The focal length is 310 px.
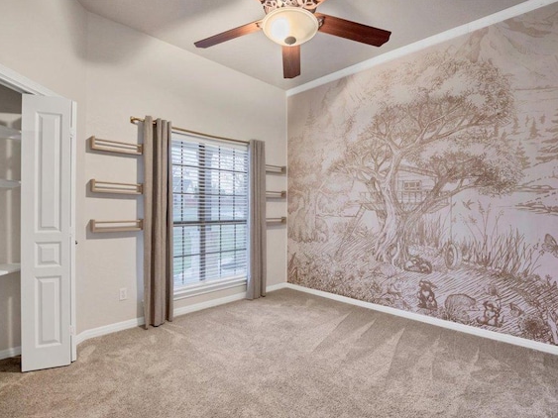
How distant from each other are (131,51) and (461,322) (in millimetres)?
4242

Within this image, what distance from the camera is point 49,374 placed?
221 centimetres

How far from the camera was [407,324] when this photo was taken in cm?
329

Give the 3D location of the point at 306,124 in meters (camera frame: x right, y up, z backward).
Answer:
(0.39, 1.21, -4.48)

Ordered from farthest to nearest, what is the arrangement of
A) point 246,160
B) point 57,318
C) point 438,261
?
1. point 246,160
2. point 438,261
3. point 57,318

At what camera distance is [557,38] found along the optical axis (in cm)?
264

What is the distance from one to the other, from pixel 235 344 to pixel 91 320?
1.35m

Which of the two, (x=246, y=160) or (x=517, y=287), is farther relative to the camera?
(x=246, y=160)

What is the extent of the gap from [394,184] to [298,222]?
1.51m

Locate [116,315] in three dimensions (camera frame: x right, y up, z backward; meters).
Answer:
(-1.58, -1.03, -3.01)

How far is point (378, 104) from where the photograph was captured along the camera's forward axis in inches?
147

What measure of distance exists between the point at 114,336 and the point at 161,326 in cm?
42

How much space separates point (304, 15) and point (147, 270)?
262 centimetres

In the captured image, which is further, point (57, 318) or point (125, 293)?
point (125, 293)

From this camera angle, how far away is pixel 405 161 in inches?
138

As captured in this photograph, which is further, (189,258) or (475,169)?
(189,258)

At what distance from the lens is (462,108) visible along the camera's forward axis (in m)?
3.10

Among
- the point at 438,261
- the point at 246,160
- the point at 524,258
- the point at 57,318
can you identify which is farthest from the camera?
the point at 246,160

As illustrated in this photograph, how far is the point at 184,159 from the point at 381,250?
252 centimetres

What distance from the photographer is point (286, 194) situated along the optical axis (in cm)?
472

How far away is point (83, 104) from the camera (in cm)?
280

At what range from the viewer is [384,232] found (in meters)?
3.69

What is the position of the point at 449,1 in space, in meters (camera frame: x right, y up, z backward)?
(1.47, 1.79, -2.72)
